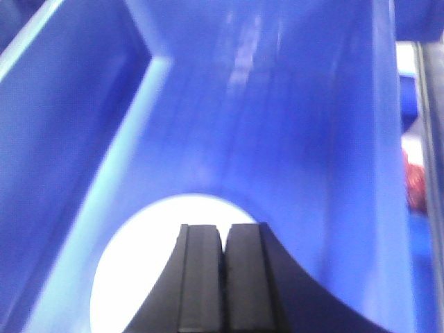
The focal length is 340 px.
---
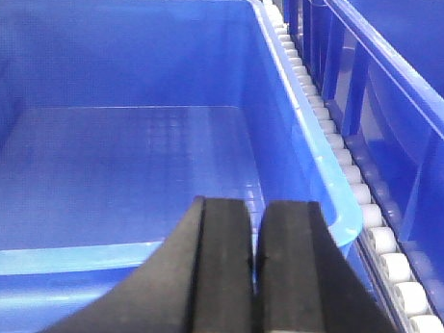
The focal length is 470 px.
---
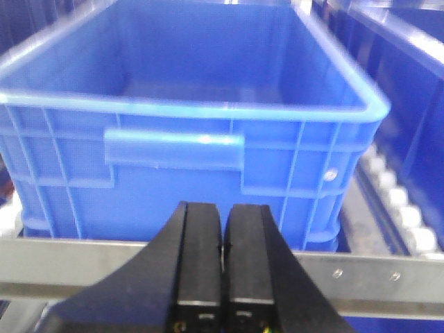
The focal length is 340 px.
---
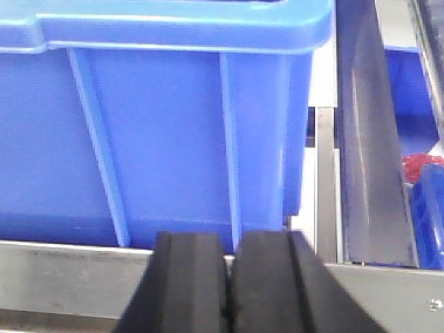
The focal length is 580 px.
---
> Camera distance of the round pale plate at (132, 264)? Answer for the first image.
roughly 363 millimeters
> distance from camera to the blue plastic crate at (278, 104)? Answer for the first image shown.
roughly 490 millimeters
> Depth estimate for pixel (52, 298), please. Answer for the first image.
roughly 360 millimeters
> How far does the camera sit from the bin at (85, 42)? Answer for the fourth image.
roughly 241 millimeters
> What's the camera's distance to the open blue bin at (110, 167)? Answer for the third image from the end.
roughly 540 millimeters
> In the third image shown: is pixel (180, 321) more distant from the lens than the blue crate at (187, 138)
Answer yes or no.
no
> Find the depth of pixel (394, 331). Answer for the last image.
roughly 338 millimeters
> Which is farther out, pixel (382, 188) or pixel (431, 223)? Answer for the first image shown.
pixel (431, 223)
